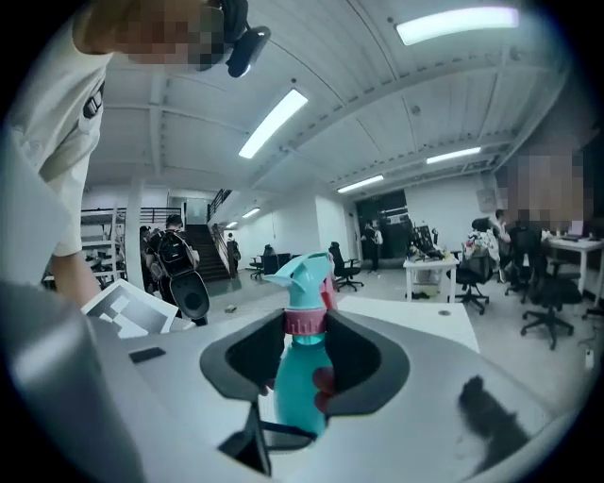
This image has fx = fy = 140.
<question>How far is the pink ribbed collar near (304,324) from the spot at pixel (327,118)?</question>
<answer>262 cm.</answer>
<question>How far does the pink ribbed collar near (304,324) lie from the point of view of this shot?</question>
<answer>9 cm.</answer>
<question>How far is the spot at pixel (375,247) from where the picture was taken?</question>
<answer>494 cm.</answer>
